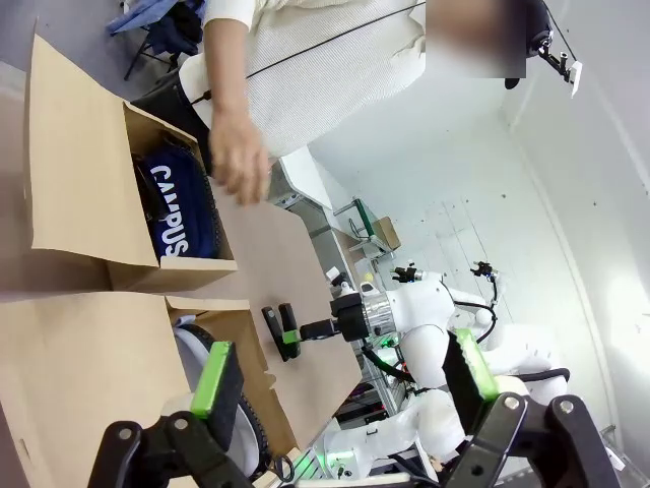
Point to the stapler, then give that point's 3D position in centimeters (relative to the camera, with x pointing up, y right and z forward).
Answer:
[284,329], at (-16.6, -8.2, 74.4)

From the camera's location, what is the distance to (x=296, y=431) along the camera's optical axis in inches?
24.90

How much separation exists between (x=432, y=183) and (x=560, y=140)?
1379 millimetres

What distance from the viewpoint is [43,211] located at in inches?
8.82

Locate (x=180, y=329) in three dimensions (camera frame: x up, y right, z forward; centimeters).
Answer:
(-9.7, -17.4, 41.4)

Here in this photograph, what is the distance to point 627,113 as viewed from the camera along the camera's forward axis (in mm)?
1739

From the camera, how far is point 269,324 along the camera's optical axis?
72.4cm

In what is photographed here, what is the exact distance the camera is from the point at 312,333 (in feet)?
2.29

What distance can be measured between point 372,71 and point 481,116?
3.29 meters

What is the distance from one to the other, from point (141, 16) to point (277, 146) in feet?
6.37

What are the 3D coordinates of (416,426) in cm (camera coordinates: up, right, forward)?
(-47.2, 24.6, 88.6)

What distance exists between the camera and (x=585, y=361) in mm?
2917

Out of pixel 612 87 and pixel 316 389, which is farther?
pixel 612 87

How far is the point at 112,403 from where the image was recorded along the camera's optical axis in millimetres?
256

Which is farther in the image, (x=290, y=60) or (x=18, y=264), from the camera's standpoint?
(x=290, y=60)

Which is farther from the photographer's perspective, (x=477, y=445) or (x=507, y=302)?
(x=507, y=302)

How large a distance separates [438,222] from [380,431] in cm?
292.4

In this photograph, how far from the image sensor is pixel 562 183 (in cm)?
290.3
